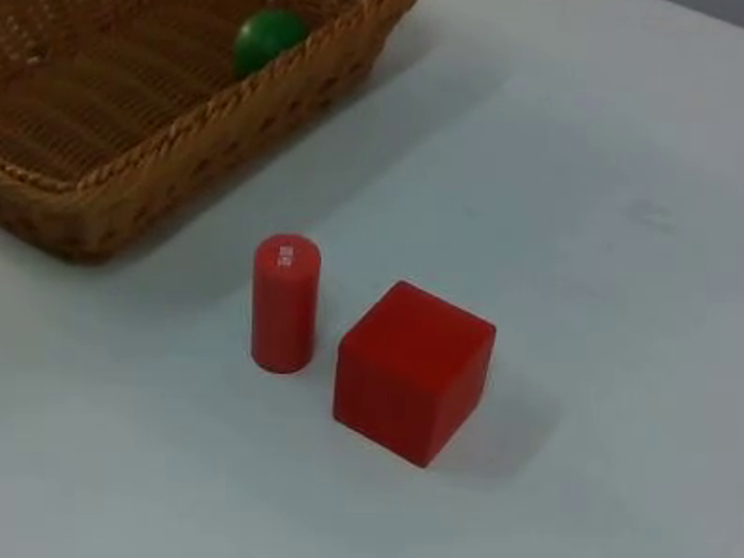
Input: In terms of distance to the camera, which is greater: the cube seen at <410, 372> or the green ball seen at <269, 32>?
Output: The more distant is the green ball.
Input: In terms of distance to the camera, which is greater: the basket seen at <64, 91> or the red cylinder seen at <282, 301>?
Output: The more distant is the basket.
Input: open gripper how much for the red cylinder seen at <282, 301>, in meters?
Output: Best guess: 0.028 meters.
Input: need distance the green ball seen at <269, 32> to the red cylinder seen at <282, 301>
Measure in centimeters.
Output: Looks like 19.8 centimeters.
